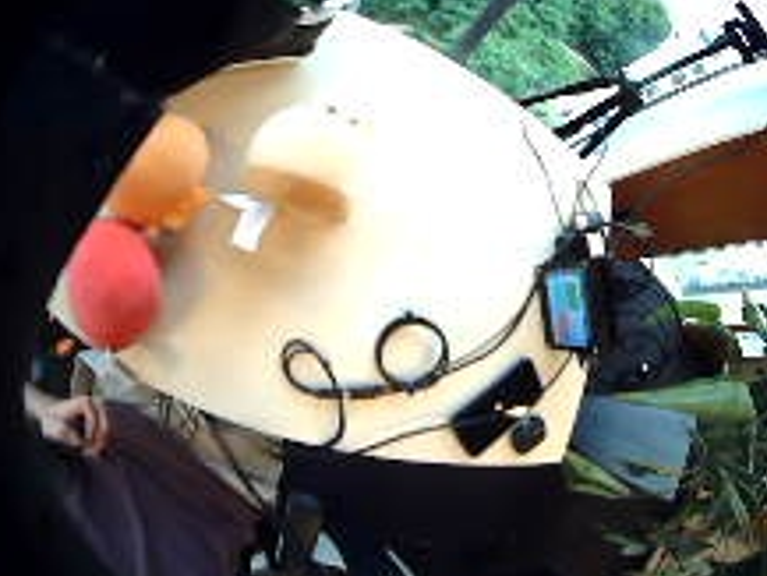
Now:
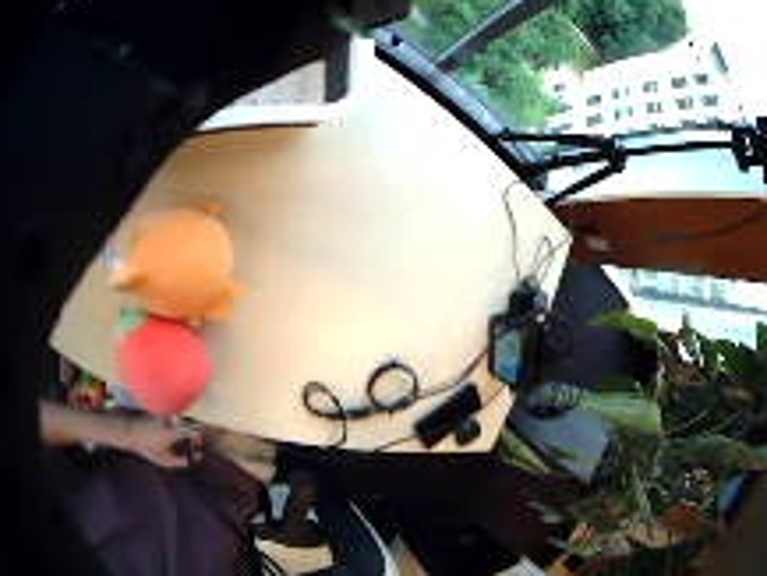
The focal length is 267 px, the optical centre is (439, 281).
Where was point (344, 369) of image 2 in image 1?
[343, 326]
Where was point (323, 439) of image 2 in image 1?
[313, 433]
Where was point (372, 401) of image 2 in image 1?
[383, 374]
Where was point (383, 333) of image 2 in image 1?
[393, 276]
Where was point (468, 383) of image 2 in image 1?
[519, 355]
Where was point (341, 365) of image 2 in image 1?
[338, 321]
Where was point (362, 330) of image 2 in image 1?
[363, 268]
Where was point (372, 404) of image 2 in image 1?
[383, 379]
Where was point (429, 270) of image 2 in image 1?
[448, 201]
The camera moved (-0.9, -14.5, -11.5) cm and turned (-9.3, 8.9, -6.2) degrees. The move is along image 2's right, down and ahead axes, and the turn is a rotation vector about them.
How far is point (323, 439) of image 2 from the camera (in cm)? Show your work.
In image 1: (313, 433)
Lens distortion: too large to triangulate
Depth ≈ 35.5 cm
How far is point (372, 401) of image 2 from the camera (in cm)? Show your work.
In image 1: (383, 374)
Lens distortion: too large to triangulate
Depth ≈ 39.3 cm
